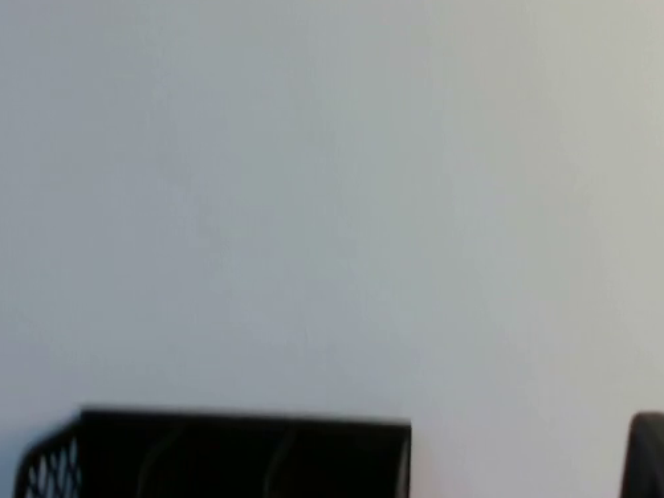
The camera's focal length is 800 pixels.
Looking at this photo, what's the depth of pixel (660, 346)?
A: 57 cm
B: 99 cm
Answer:
A
Measure pixel (260, 228) to pixel (624, 327), straight line.
A: 12 cm
B: 27 cm
Answer:
B
Measure how far pixel (586, 229) and pixel (605, 468) are from each other.
A: 8 cm
B: 18 cm
Answer:
B
the depth at pixel (73, 209)?
A: 38 cm
B: 25 cm
C: 60 cm
D: 93 cm
Answer:
C
Camera-to-pixel (586, 229) range?
A: 36 cm
B: 56 cm
C: 23 cm
Answer:
B
What's the camera depth reading for pixel (624, 327)?
A: 28 cm
B: 14 cm
C: 57 cm
Answer:
C
What distance separates pixel (260, 228) from the camera?
A: 86 cm
B: 59 cm
Answer:
B
Find out if pixel (379, 191) is farther than 80 cm from the camera
A: Yes
B: No
Answer:
B
